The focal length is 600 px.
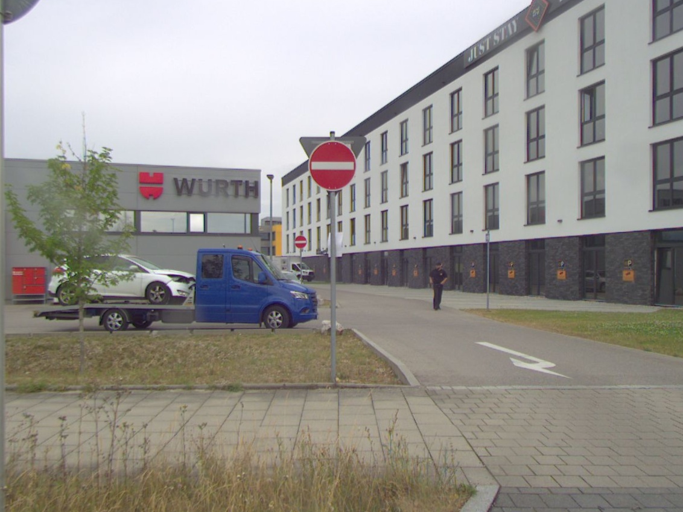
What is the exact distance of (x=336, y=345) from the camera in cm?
1118

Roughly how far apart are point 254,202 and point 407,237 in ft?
56.0

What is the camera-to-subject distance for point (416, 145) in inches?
1737

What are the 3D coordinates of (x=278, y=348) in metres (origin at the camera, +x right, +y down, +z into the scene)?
(-1.18, 1.68, 11.17)

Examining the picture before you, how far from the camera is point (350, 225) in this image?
58.7 meters

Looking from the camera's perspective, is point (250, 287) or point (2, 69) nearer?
point (2, 69)

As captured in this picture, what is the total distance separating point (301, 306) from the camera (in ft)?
52.7

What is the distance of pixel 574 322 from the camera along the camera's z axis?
50.8ft

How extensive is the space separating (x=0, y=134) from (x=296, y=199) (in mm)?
77988

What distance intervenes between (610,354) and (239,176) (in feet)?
80.6

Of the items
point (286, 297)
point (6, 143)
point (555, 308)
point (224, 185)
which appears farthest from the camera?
point (224, 185)

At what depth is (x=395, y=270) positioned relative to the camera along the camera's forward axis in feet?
157

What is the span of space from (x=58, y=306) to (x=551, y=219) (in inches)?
885

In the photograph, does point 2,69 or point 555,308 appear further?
point 555,308

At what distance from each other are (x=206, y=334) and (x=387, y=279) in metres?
35.3

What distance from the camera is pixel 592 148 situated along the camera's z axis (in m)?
26.8

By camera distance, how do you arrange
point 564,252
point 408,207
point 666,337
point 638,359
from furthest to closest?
point 408,207, point 564,252, point 666,337, point 638,359

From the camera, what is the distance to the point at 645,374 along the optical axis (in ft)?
24.5

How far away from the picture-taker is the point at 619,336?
12.3 metres

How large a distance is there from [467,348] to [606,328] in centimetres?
510

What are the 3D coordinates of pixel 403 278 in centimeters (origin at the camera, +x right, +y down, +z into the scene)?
(482, 167, 4689)

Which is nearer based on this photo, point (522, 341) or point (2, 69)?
point (2, 69)

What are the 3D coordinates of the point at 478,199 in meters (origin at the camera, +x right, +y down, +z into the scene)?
(8.15, -3.25, 35.84)
